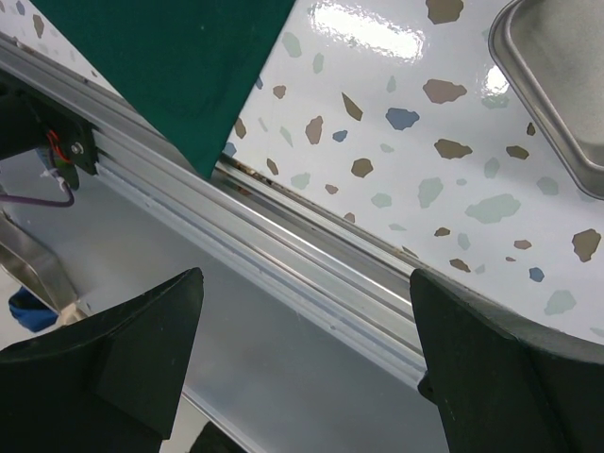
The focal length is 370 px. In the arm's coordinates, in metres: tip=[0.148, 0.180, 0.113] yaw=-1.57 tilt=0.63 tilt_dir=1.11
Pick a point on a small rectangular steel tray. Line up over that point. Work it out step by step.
Small rectangular steel tray: at (545, 42)
Spot straight below the gripper: (405, 176)
Gap right in the picture ~ 0.052 m
Gap up in the picture ~ 0.077 m
Picture right, in the arm's axes = (cos(yaw), sin(yaw)) = (cos(-1.57), sin(-1.57)) = (0.001, -1.000)
Picture up, in the arm's axes = (-sin(yaw), cos(yaw)) = (1.000, 0.001)
Move = gap right * picture right + gap up * picture up = 0.052 * (0.001, -1.000) + 0.077 * (1.000, 0.001) = (0.077, -0.052) m
Goal = tip + move = (0.148, 0.180) + (0.077, -0.052) = (0.225, 0.128) m
Distance to move = sqrt(0.077**2 + (-0.052)**2) = 0.093 m
Lined up already (within 0.02 m)? 0.093 >= 0.02, so no
